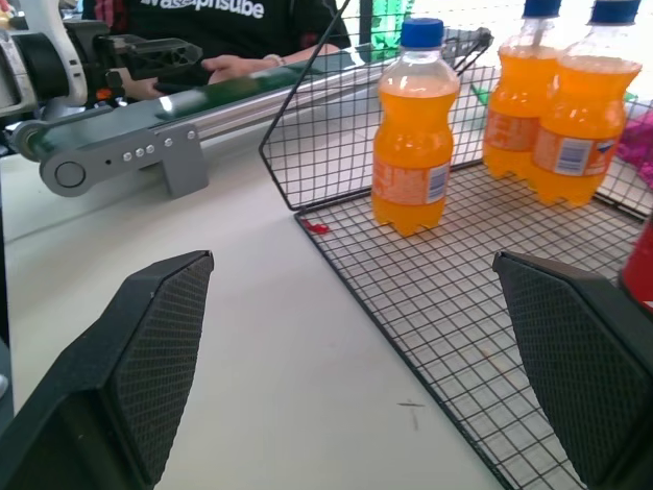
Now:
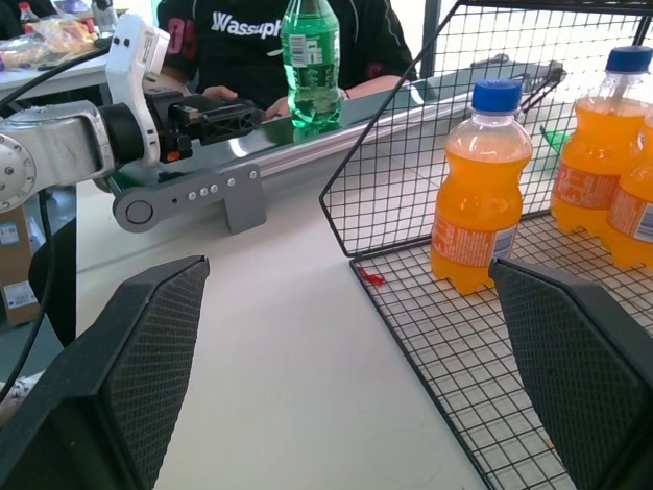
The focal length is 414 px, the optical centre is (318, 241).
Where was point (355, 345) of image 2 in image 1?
[302, 288]
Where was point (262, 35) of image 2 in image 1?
[196, 7]
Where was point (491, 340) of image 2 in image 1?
[433, 274]
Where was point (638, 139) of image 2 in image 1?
[554, 80]
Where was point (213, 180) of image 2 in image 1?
[149, 140]
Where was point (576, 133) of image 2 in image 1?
[501, 81]
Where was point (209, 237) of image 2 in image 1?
[149, 201]
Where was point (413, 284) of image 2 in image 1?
[357, 230]
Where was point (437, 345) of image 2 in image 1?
[381, 282]
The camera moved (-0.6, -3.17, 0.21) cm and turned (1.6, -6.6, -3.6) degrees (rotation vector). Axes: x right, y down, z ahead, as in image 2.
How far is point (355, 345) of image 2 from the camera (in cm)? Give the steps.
In image 1: (302, 288)
Lens distortion: small
Corrected for the turn = (302, 288) rotated by (-1.6, 6.6, 3.6) degrees = (346, 300)
Shift in y = 300 - 345 = -45 px
Pixels from centre = 300 - 241 = 59 px
Depth = (focal length * move down - pixels from centre * move ahead) / shift = (414 * (-3.17) - 59 * 0.21) / (-45) = (-1312.38 - 12.39) / (-45) = -1324.77 / (-45) = 29.4 cm
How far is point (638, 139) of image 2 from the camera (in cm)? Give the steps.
In image 1: (554, 80)
Lens distortion: small
Corrected for the turn = (554, 80) rotated by (-1.6, 6.6, 3.6) degrees = (629, 99)
Shift in y = 99 - 139 = -40 px
Pixels from centre = 99 - 241 = -142 px
Depth = (focal length * move down - pixels from centre * move ahead) / shift = (414 * (-3.17) - (-142) * 0.21) / (-40) = (-1312.38 - (-29.82)) / (-40) = -1282.56 / (-40) = 32.1 cm
